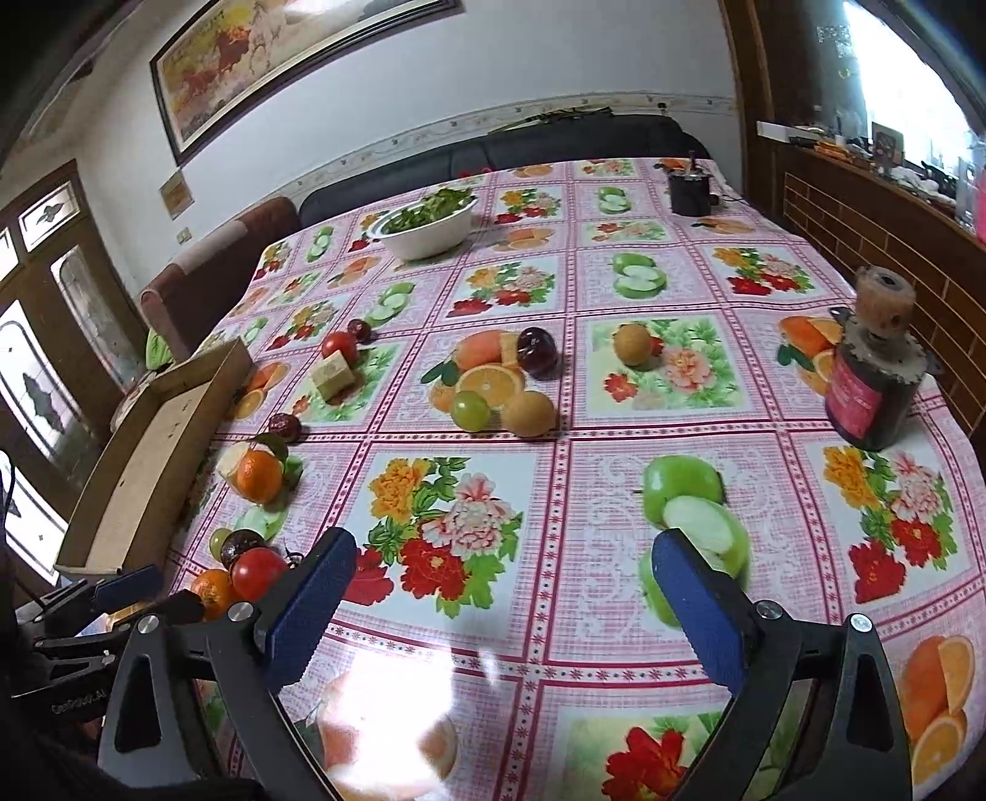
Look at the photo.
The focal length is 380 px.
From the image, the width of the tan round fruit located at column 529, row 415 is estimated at 26 mm.
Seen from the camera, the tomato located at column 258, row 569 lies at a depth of 145 mm.
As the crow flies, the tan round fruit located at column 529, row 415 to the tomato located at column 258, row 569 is 159 mm.
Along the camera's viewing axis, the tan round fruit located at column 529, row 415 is 196 mm out.
